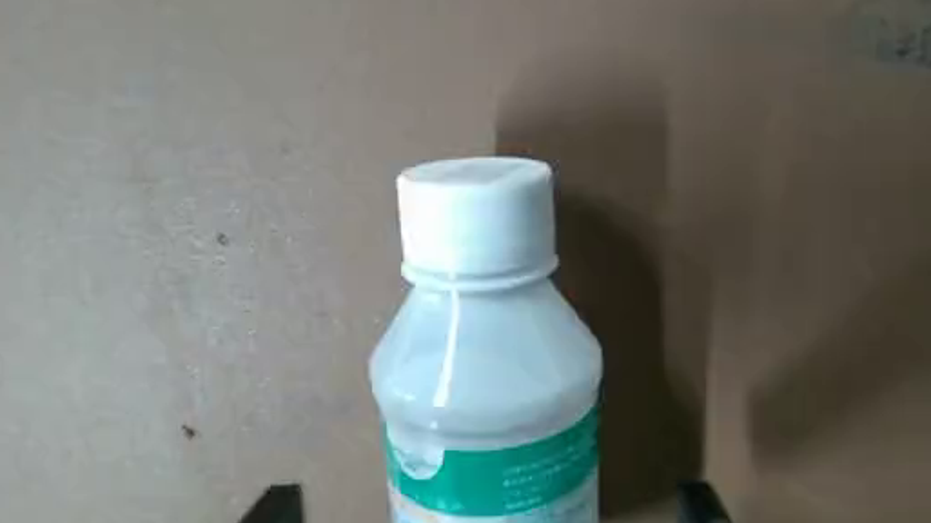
**I want to know the distance between the gripper fingertips and the disinfectant. Use a full sentence.**
Distance from the claw tips to the disinfectant is estimated at 4.1 cm.

